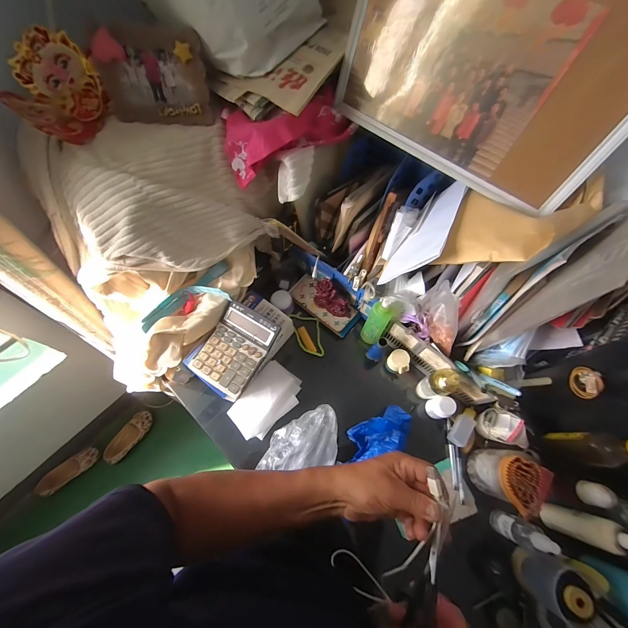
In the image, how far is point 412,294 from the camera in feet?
1.83

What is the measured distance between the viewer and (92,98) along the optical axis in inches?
19.19

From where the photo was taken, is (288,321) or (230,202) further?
(288,321)

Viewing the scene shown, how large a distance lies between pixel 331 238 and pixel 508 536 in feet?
2.20

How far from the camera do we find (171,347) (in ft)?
2.03

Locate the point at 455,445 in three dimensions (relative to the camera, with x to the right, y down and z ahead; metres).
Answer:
(0.304, 0.283, 0.615)

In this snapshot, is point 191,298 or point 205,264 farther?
point 191,298

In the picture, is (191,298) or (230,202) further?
(191,298)

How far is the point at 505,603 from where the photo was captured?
504mm

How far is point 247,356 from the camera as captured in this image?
602 mm

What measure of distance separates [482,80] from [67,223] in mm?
755

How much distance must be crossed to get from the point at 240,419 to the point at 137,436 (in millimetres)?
1093

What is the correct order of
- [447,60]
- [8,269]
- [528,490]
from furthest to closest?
[8,269]
[528,490]
[447,60]

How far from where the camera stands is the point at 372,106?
498mm

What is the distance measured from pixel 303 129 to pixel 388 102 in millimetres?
149

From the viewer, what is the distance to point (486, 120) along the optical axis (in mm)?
409

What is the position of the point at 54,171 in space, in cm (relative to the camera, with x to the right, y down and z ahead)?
(-46.5, -25.5, 51.4)

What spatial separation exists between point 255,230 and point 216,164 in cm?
13.7

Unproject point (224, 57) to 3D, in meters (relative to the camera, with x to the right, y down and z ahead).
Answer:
(-0.145, -0.416, 0.465)

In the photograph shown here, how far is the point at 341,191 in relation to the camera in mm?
620

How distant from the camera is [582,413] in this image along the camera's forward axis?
1.798 feet

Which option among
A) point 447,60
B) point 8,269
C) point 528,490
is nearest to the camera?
point 447,60

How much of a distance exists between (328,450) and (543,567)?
0.43m
